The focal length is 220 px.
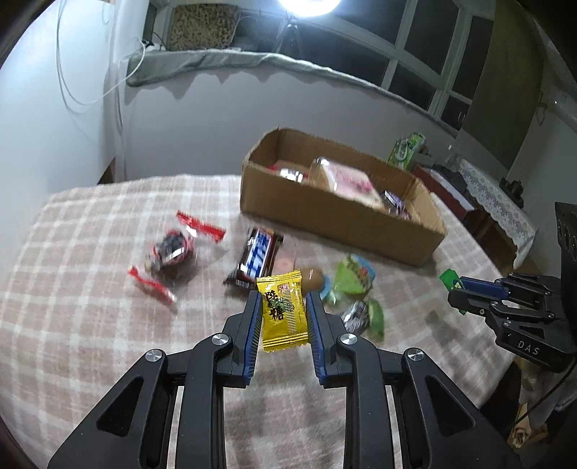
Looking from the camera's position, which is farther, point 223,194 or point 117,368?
point 223,194

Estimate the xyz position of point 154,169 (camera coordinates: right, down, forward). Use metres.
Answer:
(-0.439, -0.238, 0.633)

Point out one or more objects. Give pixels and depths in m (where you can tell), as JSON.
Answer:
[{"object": "chocolate bar", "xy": [258, 254], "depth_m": 0.198}, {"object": "lace cloth", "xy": [498, 206]}, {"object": "brown jelly cup", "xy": [312, 278], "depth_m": 0.198}, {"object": "checked tablecloth", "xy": [83, 299]}, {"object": "red-ended wrapped sweet", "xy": [170, 251], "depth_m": 0.170}, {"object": "open cardboard box", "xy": [325, 218], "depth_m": 0.239}]

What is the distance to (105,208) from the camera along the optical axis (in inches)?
8.46

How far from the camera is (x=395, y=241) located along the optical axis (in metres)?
0.238

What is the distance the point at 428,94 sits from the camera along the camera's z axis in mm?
1414

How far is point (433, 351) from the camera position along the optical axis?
0.568 feet

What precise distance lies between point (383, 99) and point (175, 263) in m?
0.897

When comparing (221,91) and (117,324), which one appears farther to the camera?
(221,91)

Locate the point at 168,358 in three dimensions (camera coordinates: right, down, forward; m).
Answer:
(-0.044, 0.045, 0.068)

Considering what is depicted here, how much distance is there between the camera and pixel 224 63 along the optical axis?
0.465 meters

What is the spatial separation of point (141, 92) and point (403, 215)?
0.728 meters

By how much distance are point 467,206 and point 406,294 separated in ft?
2.904

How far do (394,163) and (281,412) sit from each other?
1029 mm

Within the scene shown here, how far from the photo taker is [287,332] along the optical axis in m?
0.112

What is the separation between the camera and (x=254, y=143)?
69.3 cm

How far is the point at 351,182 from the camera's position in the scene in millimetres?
287

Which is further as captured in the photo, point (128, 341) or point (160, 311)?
point (160, 311)
